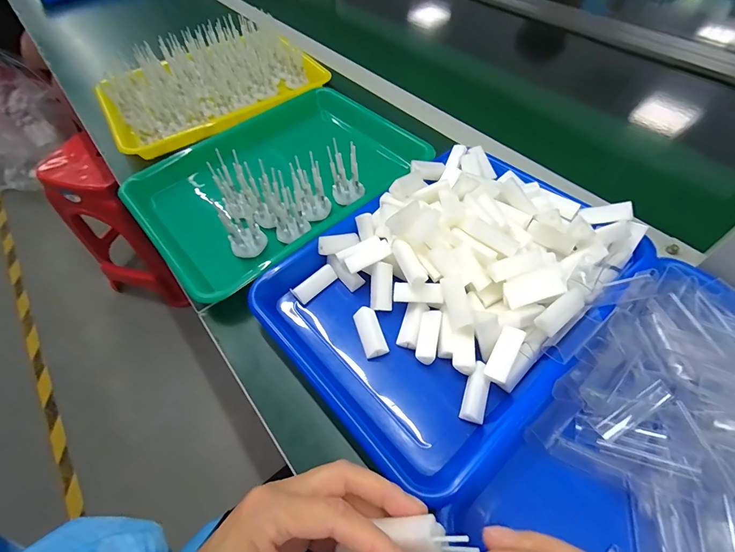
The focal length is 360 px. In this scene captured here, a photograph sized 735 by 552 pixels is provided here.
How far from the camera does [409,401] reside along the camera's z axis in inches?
12.03

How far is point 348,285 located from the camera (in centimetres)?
36.0

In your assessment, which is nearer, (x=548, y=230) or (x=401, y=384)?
(x=401, y=384)

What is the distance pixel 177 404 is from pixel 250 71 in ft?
2.689

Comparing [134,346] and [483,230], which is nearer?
[483,230]

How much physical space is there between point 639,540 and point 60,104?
5.962 ft

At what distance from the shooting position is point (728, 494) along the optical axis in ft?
0.721

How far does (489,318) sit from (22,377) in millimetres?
1381

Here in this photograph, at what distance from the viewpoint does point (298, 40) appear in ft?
1.852

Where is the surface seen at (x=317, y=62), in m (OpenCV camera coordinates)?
(-0.078, -0.334, 0.562)

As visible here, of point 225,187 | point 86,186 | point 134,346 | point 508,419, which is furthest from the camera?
point 134,346

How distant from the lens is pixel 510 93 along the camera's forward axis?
1.604 metres

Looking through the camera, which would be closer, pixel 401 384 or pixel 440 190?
pixel 401 384

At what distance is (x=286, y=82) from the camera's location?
1.946ft

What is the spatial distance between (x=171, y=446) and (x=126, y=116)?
78.8 centimetres

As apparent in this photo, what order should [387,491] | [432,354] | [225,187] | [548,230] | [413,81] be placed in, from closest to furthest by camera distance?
1. [387,491]
2. [432,354]
3. [548,230]
4. [225,187]
5. [413,81]

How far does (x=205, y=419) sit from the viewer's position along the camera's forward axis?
96.6 cm

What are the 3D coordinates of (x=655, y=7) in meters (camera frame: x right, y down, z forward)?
(0.789, -0.733, 0.984)

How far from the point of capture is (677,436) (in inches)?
9.95

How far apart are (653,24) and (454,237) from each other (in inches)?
47.76

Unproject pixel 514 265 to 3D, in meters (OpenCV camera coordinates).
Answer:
(0.131, -0.009, 0.321)

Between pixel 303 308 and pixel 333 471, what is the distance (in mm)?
173

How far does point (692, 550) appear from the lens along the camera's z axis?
21.7cm
